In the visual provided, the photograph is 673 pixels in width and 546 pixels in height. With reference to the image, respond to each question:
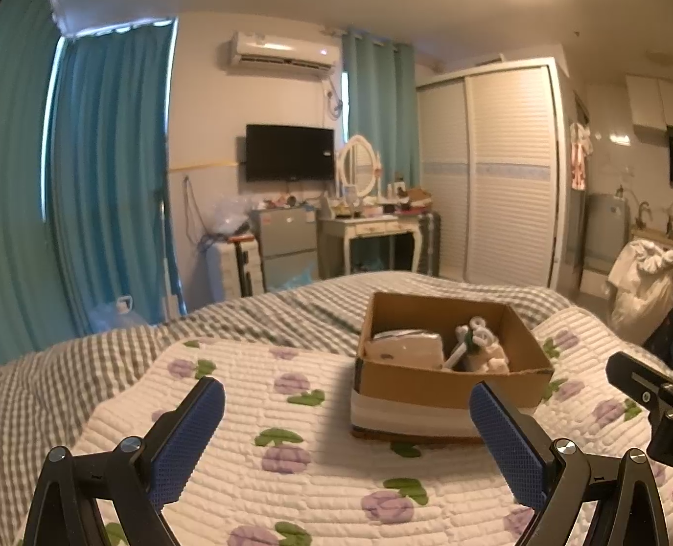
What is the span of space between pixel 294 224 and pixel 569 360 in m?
1.770

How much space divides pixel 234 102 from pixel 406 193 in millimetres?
1574

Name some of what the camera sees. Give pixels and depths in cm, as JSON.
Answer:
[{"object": "white quilt", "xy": [317, 486], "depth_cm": 23.4}]

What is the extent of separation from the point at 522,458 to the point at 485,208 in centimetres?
255.5

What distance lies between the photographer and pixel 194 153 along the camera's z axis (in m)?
1.797

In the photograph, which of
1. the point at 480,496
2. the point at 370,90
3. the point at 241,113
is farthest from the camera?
the point at 370,90

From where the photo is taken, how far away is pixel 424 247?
8.239 ft

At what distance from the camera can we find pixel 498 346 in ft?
1.232

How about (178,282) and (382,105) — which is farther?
(382,105)

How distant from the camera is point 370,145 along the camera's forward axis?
2437mm

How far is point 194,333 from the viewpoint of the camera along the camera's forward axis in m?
0.464

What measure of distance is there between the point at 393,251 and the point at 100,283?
2.400m

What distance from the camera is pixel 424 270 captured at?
2579 millimetres

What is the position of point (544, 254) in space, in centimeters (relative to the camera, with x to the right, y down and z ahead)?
(153.3, -16.5, 186.1)

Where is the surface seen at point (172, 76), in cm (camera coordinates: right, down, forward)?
(-115.8, -141.6, 156.7)

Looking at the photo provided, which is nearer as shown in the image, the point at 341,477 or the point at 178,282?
the point at 341,477

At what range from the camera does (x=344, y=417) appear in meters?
0.329

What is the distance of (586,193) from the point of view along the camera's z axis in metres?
2.213
